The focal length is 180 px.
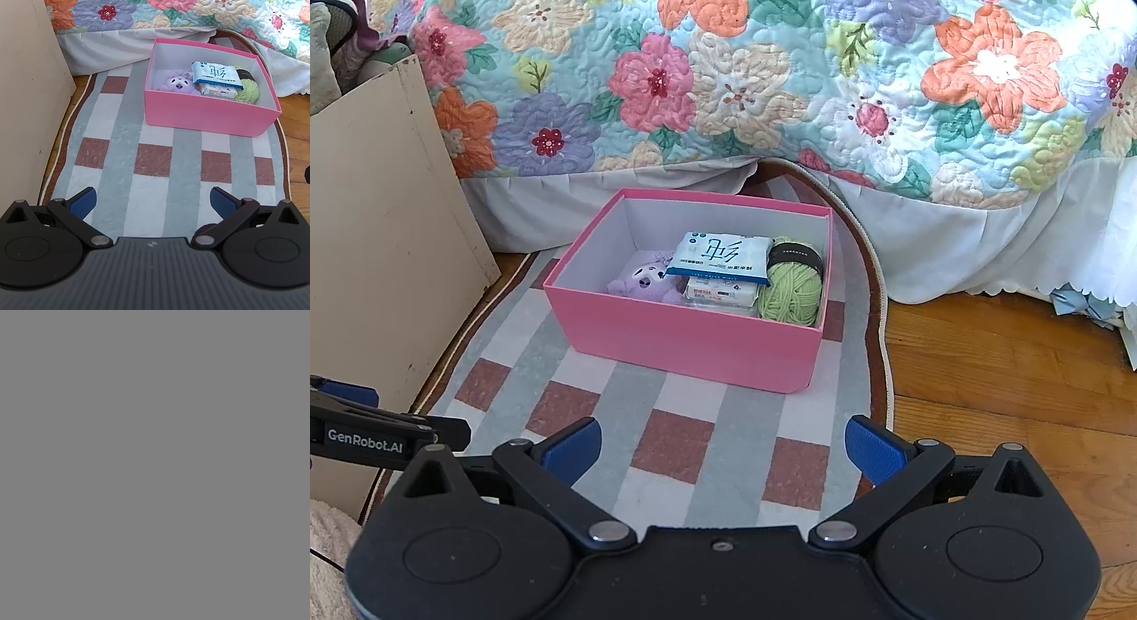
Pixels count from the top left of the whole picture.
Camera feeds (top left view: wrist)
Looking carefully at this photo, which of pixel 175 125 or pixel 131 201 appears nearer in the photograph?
pixel 131 201

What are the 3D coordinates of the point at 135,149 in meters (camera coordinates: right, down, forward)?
(-0.041, -0.012, 0.371)

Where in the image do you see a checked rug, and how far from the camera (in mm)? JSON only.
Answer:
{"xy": [154, 153], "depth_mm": 369}

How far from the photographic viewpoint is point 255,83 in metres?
0.372

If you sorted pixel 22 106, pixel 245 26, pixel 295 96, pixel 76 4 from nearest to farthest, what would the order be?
pixel 22 106 < pixel 76 4 < pixel 245 26 < pixel 295 96

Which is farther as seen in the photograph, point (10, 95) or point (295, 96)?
point (295, 96)

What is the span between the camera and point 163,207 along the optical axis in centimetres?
32.4

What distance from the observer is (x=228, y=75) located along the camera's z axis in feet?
1.217

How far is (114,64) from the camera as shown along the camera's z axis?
1.487 ft

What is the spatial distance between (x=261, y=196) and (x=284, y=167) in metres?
0.113

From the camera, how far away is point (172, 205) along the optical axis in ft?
1.070

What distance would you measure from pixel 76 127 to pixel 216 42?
494 mm

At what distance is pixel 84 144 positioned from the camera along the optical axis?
0.374m

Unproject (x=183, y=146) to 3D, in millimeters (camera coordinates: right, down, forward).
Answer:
(61, -18, 376)

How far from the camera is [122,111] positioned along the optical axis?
16.14 inches

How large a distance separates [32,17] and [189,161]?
43.3cm

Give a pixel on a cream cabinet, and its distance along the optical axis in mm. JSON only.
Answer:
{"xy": [6, 95], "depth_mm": 201}

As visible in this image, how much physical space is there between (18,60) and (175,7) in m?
0.398

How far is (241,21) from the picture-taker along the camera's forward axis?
314 millimetres
